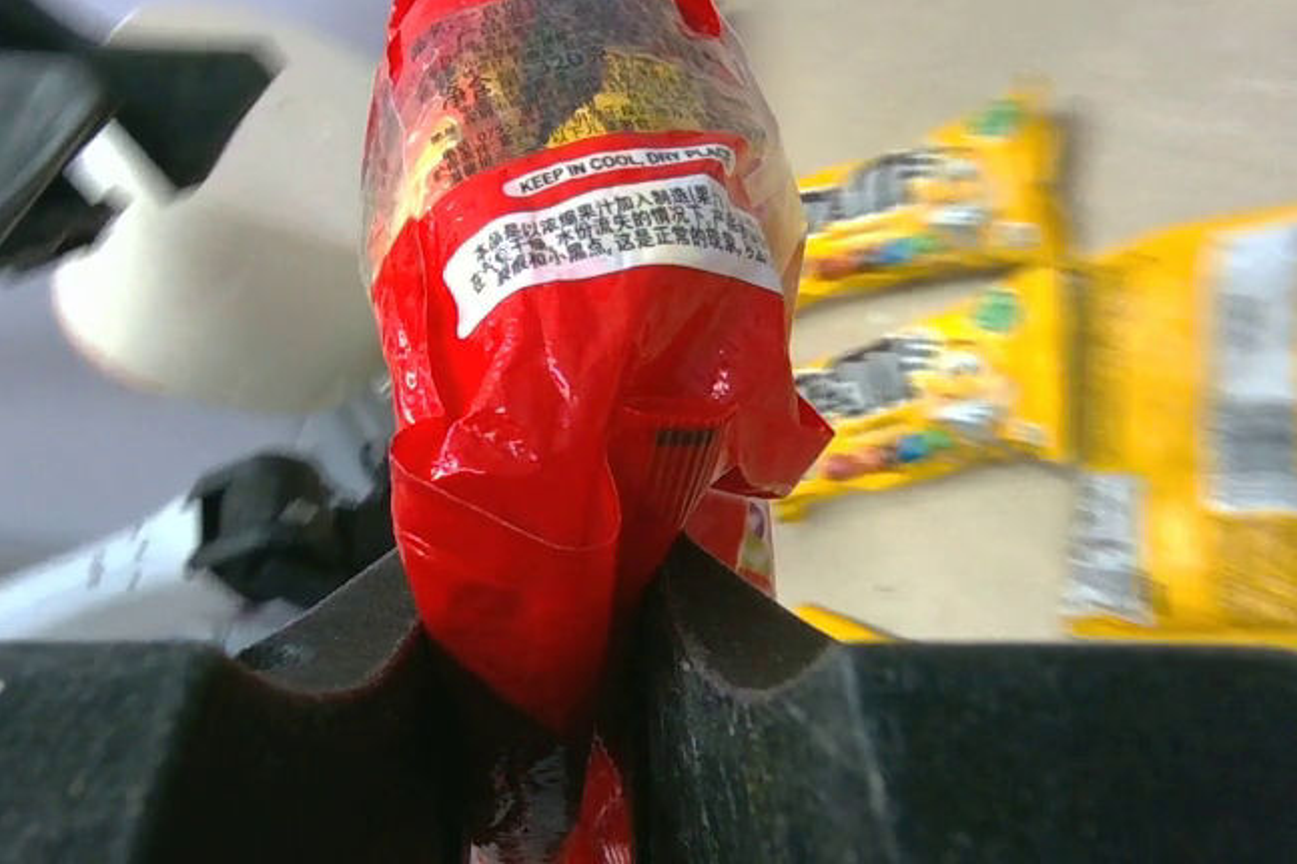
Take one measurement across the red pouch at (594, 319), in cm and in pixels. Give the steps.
Physical size ≈ 4.8 cm
Edges: (383, 345), (793, 295)
Size in pixels = √((793 - 383)² + (345 - 295)²) = 413 px
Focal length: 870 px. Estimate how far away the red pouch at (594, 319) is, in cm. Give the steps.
Depth = focal length × physical size / size in pixels = 870 × 4.8 / 413 = 10.1 cm
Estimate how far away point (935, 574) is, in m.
0.31
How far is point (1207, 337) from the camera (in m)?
0.23
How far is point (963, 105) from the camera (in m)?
0.33
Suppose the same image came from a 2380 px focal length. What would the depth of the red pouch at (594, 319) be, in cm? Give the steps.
Depth = focal length × physical size / size in pixels = 2380 × 4.8 / 413 = 27.7 cm
